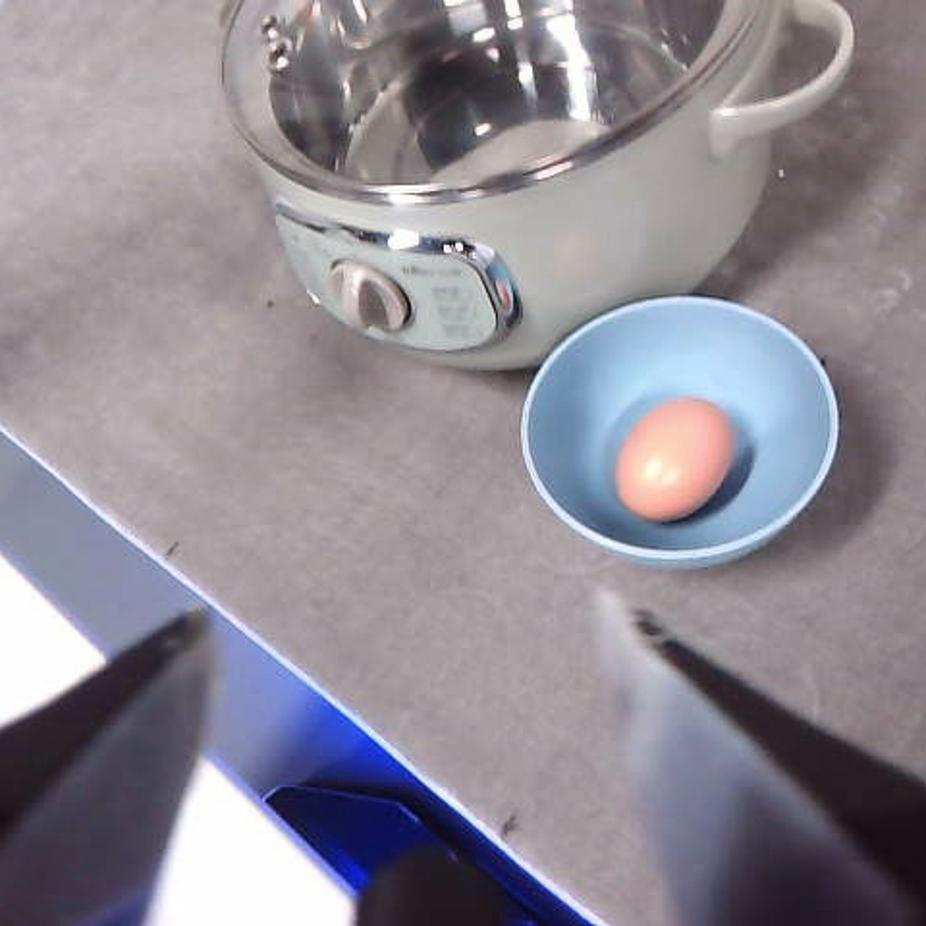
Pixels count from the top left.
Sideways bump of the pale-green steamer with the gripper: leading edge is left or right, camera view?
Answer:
right
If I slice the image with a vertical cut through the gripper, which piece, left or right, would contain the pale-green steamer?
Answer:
right
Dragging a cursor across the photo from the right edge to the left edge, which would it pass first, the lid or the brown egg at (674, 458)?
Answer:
the brown egg
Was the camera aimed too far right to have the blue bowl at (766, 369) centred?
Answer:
no
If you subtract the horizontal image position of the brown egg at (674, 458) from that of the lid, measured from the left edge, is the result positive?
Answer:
no
